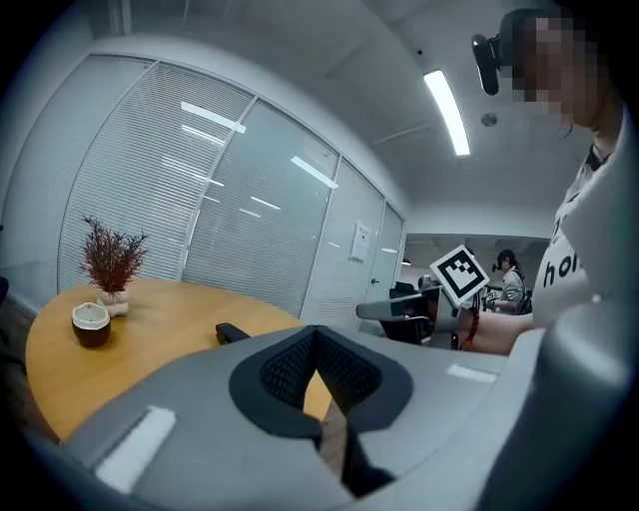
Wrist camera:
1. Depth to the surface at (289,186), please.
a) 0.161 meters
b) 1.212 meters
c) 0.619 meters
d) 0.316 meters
b) 1.212 meters
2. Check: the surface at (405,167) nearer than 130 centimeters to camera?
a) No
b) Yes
a) No
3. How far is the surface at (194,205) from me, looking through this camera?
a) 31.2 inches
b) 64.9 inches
a) 31.2 inches
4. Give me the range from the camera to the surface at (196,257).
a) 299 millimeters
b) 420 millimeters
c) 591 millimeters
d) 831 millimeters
d) 831 millimeters
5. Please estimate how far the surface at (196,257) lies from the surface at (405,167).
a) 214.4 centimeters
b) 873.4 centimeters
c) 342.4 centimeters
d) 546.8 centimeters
c) 342.4 centimeters
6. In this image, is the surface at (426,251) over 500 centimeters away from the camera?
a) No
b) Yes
a) No
